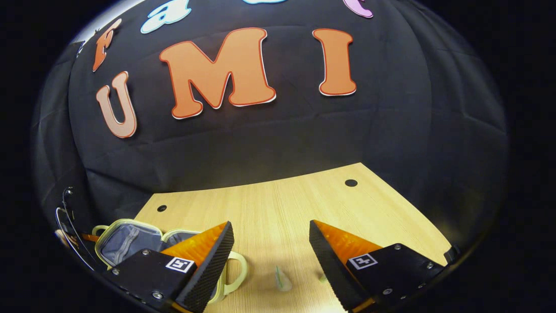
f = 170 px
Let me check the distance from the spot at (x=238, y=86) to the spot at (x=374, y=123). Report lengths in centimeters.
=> 58.6
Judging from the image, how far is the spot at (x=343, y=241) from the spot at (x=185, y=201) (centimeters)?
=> 71.6
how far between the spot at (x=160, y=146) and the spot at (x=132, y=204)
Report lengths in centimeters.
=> 48.9
